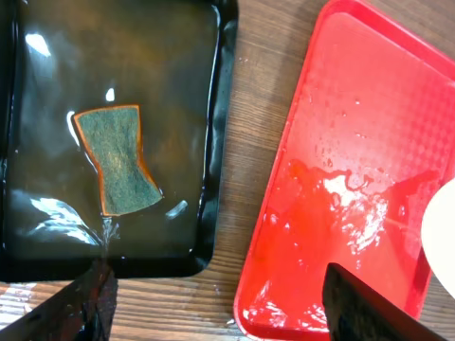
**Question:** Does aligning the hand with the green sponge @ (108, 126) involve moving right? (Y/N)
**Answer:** N

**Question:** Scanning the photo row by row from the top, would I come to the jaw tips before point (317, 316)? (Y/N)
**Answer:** Y

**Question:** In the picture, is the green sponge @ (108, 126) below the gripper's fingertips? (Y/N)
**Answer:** N

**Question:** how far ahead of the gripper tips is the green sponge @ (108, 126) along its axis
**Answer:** 0.173m

